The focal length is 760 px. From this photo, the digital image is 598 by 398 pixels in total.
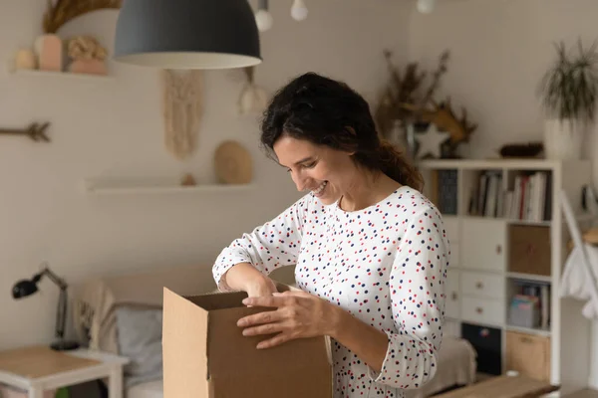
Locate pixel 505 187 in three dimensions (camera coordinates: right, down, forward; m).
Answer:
(1.18, -0.07, 4.34)

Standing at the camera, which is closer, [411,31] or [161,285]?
[161,285]

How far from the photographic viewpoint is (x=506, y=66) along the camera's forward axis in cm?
462

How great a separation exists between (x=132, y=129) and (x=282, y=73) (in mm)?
1039

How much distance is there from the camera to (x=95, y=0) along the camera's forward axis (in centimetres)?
341

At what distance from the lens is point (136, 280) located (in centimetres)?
347

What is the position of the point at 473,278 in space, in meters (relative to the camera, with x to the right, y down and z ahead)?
(1.03, 0.47, 4.48)

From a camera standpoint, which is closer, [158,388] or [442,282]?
[442,282]

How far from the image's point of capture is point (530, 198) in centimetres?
423

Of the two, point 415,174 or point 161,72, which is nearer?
point 415,174

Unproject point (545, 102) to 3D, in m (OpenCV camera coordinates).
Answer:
(1.43, -0.56, 4.40)

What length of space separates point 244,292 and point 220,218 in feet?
8.74

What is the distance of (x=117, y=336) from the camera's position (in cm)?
327

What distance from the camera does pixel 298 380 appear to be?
1.21 meters

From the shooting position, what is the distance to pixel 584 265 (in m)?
3.87

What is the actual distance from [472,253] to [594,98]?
1110 millimetres

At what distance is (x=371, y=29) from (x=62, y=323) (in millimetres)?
2677

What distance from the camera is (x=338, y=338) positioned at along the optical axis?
48.4 inches

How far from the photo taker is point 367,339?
1.23 meters

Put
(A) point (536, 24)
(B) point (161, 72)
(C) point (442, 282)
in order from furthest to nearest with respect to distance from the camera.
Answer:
(A) point (536, 24) > (B) point (161, 72) > (C) point (442, 282)

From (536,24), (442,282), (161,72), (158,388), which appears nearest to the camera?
(442,282)

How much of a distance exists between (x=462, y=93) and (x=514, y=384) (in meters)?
2.10

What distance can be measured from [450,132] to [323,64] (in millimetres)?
897
